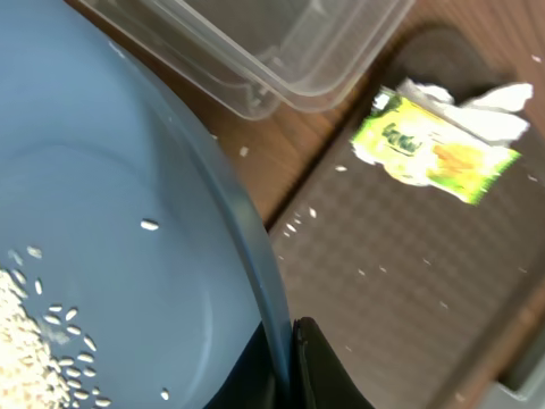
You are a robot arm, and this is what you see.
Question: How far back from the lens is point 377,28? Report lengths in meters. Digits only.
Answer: 0.161

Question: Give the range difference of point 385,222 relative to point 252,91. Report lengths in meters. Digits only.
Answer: 0.066

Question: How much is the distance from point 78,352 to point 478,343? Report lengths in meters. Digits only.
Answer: 0.419

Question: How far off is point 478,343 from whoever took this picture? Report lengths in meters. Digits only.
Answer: 0.407

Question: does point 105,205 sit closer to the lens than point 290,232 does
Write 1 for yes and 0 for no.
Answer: 1

